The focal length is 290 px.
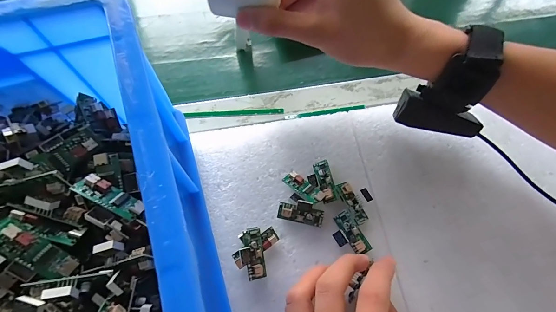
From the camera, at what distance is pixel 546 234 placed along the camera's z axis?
24.3 cm

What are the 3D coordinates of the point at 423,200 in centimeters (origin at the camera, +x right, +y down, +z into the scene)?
(13.1, 4.1, 25.6)

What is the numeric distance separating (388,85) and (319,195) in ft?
0.608

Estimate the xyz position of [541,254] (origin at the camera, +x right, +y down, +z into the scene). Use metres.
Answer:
(0.227, 0.085, 0.238)

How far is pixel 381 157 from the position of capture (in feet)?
0.887

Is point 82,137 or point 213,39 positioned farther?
point 213,39

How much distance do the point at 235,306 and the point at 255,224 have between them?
64 millimetres

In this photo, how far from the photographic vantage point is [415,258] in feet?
0.769

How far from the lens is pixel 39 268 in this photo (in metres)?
0.153

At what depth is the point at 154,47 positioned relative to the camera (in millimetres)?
373

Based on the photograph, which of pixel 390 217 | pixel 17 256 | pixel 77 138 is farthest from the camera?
pixel 390 217

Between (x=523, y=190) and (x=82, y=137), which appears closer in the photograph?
(x=82, y=137)

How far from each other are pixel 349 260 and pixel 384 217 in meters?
0.069

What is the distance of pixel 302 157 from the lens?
273 millimetres

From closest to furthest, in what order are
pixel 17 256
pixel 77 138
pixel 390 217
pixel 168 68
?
pixel 17 256 → pixel 77 138 → pixel 390 217 → pixel 168 68

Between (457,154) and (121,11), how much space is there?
28.8 cm

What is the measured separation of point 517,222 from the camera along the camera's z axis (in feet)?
0.824

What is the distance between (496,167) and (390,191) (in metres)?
0.108

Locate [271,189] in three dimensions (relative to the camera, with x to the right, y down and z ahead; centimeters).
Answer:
(-0.6, 3.0, 26.2)

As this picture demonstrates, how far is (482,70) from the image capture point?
19.5 cm

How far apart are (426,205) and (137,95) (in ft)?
0.780

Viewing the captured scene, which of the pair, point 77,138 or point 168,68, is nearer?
point 77,138

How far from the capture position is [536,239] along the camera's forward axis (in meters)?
0.244
